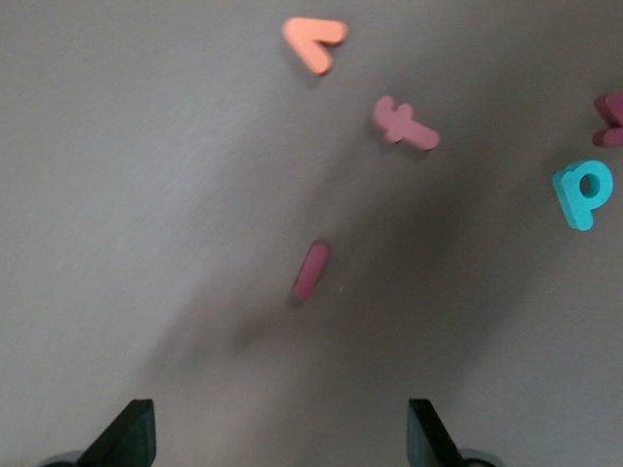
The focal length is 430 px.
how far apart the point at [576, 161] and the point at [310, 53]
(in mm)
I'd say 138 millimeters.

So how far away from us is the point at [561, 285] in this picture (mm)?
219 millimeters or so.

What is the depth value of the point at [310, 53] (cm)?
Estimated at 18.8 centimeters.

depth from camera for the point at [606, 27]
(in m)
It's about 0.203 meters away.

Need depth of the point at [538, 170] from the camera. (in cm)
About 21.0 centimeters.

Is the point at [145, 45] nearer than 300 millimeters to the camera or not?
yes

